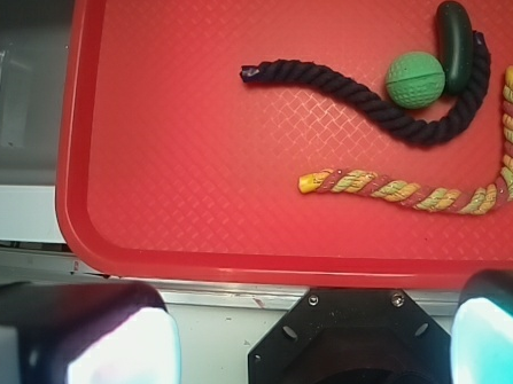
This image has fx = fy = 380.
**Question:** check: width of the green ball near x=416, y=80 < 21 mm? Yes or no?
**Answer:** no

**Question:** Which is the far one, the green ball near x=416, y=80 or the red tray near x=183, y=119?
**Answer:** The red tray sits farther back.

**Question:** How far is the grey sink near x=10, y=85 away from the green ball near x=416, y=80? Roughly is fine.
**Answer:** I'd say 35 cm.

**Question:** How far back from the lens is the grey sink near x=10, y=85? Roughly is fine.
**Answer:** Its depth is about 33 cm.

